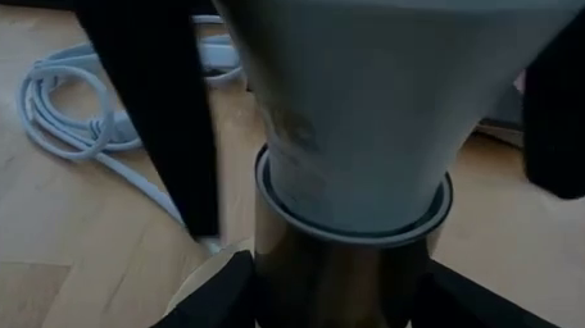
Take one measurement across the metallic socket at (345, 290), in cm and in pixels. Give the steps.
Physical size: about 3.3 cm
Opposite edges: (256, 287), (414, 293)
Size in pixels = sqrt((414 - 256)^2 + (293 - 287)^2) = 158 px
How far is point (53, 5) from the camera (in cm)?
36.8
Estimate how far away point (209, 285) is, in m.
0.09
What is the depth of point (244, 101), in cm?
26.7
